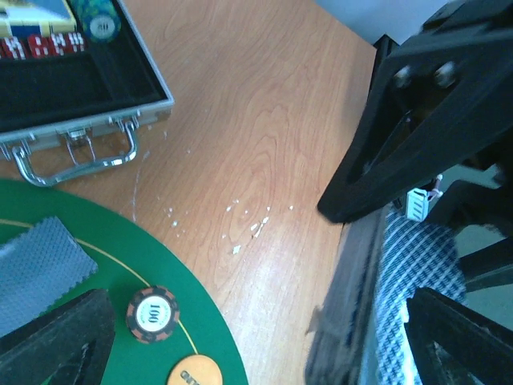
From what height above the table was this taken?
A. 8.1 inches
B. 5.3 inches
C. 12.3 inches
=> C
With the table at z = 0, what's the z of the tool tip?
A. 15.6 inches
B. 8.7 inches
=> B
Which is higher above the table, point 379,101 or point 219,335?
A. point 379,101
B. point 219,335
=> A
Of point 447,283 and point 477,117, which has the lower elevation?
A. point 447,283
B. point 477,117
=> A
